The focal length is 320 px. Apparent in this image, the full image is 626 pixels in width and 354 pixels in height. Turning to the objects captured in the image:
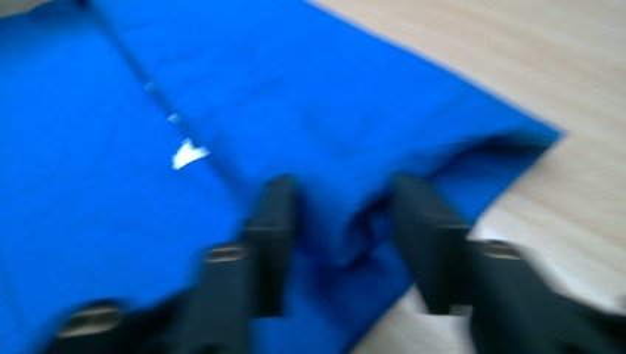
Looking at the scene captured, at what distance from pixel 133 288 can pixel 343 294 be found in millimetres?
65

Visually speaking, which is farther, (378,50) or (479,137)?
(378,50)

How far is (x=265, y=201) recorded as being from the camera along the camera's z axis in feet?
0.28

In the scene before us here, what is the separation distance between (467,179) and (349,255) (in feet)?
0.20

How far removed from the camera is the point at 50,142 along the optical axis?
0.16 metres

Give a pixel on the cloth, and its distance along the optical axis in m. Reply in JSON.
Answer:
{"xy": [90, 183], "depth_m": 0.137}

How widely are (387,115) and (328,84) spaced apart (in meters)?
0.04

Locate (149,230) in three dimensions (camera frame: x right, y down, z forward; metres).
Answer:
(-0.059, 0.020, 0.115)

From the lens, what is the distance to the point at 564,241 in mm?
123

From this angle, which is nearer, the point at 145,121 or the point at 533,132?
the point at 533,132

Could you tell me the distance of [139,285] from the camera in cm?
10.0

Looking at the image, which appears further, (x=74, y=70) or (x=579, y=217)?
(x=74, y=70)

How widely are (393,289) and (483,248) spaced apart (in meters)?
0.04

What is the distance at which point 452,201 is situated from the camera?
0.12 metres

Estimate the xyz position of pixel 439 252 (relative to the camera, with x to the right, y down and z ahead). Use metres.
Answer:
(0.027, 0.016, 0.068)

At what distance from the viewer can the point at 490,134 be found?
119 millimetres

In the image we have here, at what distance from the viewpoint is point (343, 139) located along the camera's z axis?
0.13 meters

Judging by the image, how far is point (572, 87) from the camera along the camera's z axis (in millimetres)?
169
